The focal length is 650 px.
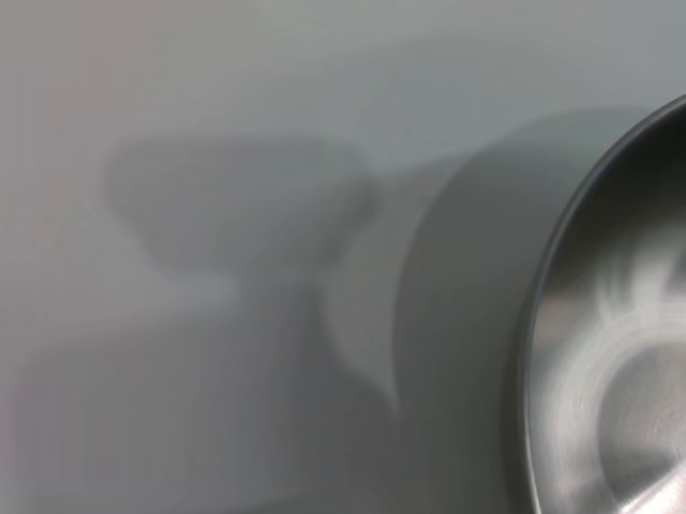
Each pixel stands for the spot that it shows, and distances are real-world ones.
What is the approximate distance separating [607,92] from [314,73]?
0.452 ft

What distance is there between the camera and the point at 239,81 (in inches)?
11.12

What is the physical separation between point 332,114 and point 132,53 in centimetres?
8.9

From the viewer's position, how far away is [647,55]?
0.318 m

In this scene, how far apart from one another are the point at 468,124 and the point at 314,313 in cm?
11.2

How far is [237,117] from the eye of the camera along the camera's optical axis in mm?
278

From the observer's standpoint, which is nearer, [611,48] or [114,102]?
[114,102]

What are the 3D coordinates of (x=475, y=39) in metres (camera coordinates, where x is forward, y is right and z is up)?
(0.306, 0.065, 0.103)

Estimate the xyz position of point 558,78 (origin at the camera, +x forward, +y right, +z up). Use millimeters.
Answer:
(307, 104, 85)

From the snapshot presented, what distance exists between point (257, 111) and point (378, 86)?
0.056 meters

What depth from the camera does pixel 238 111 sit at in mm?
278

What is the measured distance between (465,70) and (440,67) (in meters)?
0.012

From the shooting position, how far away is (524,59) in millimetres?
307

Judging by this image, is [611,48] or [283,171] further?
[611,48]

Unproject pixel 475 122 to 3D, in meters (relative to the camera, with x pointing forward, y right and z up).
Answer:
(0.294, 0.063, 0.062)

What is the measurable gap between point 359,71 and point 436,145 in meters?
0.048

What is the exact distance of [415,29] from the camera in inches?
11.91

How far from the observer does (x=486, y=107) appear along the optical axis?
0.297m

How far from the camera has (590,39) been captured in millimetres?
316

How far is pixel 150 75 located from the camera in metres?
0.278
